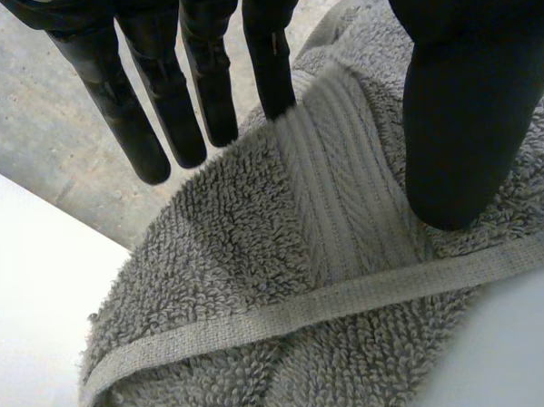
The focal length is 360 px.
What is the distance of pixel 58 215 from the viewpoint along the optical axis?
1.368 ft

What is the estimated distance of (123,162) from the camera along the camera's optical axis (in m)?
0.453

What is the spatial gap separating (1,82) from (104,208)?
178 millimetres

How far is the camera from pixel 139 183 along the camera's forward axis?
0.465 metres

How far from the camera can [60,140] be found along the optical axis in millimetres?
426

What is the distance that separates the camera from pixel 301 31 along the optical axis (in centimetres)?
48.7

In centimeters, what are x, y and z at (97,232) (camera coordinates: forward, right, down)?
(44.6, -22.1, 3.7)

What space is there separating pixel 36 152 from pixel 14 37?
127mm

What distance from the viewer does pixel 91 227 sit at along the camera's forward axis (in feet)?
1.495

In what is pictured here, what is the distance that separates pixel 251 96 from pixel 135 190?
0.199m

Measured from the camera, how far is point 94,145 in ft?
1.441

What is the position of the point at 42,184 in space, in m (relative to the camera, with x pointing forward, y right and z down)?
(0.430, -0.281, -0.023)

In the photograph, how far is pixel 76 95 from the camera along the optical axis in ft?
1.385

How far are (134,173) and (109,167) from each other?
3.1 cm

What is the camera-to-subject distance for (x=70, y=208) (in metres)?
0.445

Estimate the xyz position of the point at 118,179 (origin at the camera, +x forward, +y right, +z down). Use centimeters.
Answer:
(45.6, -19.8, -3.2)

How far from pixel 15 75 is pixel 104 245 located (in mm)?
216
